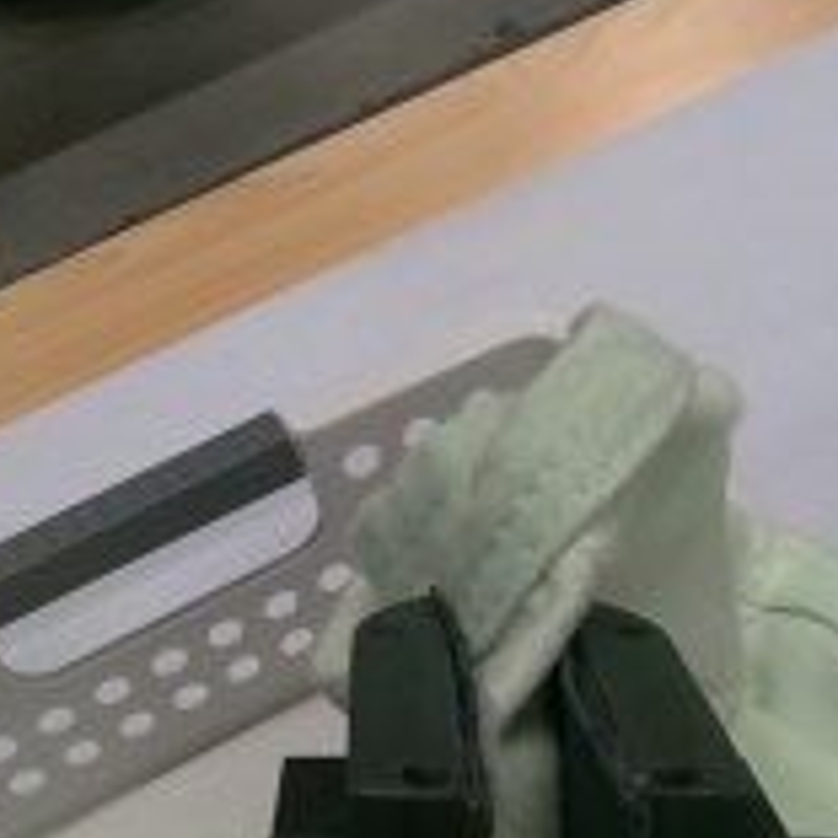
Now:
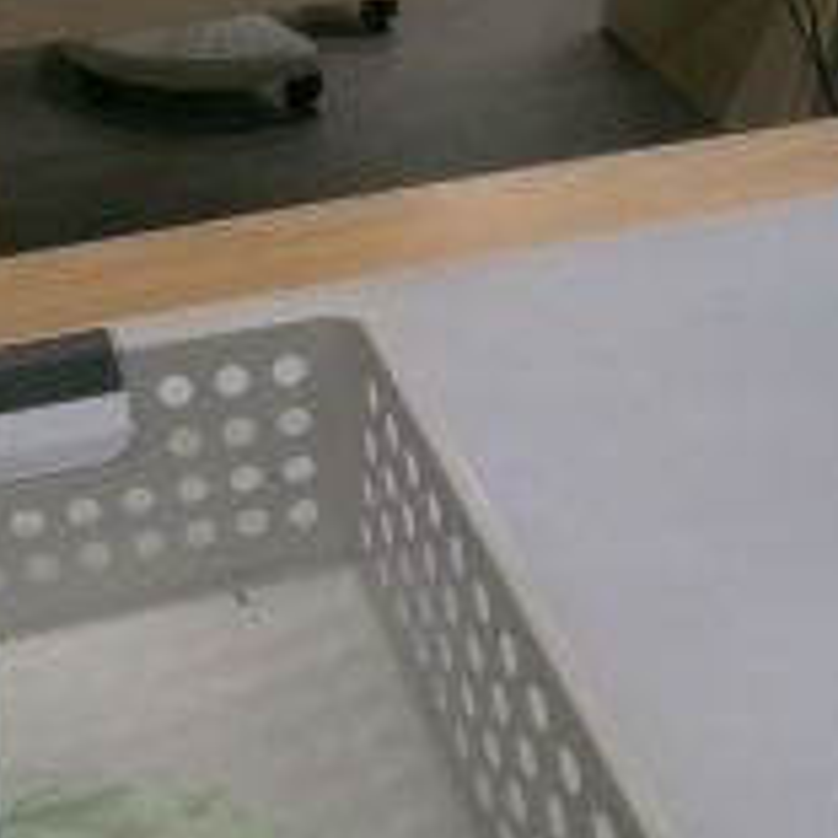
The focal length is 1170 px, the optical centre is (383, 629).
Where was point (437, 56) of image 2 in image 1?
out of view
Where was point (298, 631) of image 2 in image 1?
hidden
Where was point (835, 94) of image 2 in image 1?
out of view
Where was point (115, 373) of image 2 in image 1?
[296, 461]
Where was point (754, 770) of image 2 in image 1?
out of view
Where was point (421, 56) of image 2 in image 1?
out of view
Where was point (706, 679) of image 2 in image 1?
out of view
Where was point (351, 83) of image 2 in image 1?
out of view
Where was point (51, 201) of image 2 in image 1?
out of view
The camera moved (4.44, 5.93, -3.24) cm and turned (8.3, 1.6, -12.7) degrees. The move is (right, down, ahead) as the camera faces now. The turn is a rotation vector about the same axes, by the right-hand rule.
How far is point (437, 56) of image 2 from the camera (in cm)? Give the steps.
Match in image 1: out of view, so can't triangulate
Depth: about 196.1 cm
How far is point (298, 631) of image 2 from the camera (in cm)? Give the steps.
Match in image 1: hidden, so can't triangulate
Depth: about 32.7 cm
